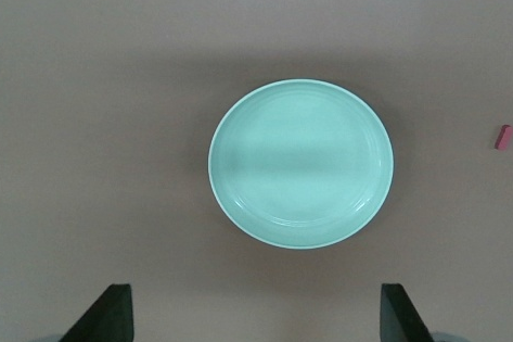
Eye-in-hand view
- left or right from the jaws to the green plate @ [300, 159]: right
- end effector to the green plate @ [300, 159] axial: 30.4 cm
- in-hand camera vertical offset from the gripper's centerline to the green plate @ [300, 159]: 0.8 cm up
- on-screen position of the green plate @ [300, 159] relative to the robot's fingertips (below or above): above
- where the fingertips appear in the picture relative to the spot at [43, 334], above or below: above
